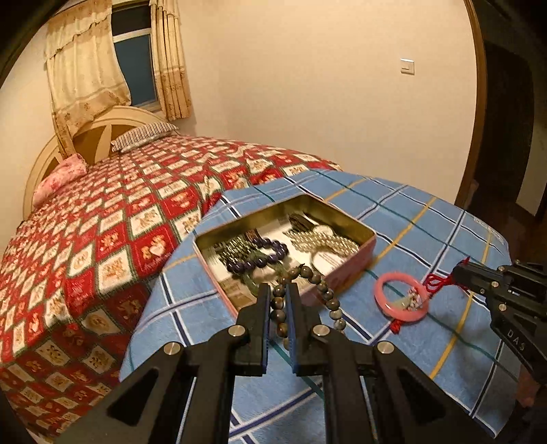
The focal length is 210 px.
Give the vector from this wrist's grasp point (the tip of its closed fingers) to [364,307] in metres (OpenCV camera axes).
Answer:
(0.104, 0.049, 0.089)

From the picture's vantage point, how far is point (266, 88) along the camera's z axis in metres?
1.559

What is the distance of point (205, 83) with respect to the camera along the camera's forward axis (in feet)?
6.037

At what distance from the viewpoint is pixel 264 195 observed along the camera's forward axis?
1.326ft

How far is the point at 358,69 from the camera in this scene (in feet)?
3.145

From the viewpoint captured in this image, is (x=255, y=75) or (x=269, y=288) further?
(x=255, y=75)

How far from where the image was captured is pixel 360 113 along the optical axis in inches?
45.11

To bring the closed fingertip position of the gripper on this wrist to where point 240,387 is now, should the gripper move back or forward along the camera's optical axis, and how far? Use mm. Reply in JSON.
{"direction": "forward", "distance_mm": 24}

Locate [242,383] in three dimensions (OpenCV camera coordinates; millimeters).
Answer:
(-30, 137, 158)

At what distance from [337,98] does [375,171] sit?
0.584m

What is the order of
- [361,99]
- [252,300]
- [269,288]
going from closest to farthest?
[269,288]
[252,300]
[361,99]

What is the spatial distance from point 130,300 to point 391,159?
1474 millimetres

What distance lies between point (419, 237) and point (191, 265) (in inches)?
14.44

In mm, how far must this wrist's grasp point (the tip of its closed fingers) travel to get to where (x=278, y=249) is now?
159

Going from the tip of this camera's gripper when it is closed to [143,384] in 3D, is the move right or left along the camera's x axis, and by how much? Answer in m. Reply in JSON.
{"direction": "left", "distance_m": 0.042}

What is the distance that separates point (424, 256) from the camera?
10.40 inches

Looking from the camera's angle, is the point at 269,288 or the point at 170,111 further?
the point at 170,111

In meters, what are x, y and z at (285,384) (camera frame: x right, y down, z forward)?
(0.009, 0.137, 0.158)

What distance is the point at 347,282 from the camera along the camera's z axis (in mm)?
248

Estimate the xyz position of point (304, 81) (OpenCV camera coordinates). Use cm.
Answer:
(22.1, -117.7, 127.7)

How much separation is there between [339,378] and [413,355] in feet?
0.620

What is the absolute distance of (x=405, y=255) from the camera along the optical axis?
10.72 inches

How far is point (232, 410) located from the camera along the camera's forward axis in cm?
13.4

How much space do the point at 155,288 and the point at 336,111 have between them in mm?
1508

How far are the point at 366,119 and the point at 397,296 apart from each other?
1317 mm

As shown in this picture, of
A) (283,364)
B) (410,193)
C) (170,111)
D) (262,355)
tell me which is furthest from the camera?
(170,111)

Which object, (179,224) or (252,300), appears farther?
(179,224)
